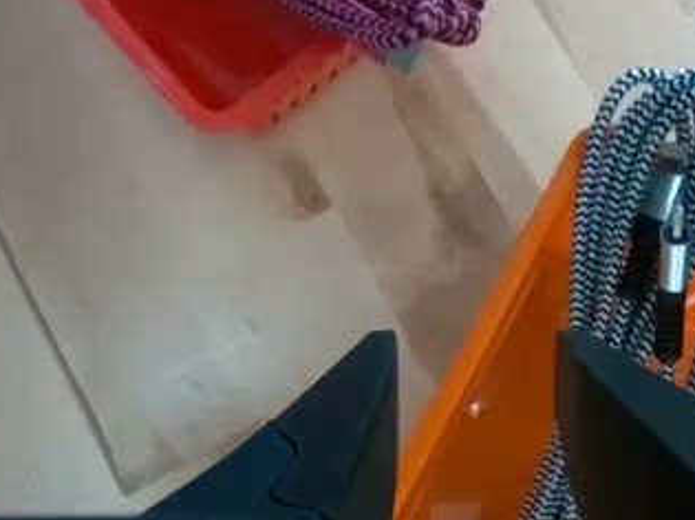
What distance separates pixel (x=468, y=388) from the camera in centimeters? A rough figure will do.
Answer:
Close to 15 centimeters.
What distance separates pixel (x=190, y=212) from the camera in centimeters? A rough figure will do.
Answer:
Close to 21 centimeters.
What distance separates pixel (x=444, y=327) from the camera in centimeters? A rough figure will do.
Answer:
Close to 21 centimeters.
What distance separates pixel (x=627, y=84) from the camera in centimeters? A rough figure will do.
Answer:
Close to 15 centimeters.
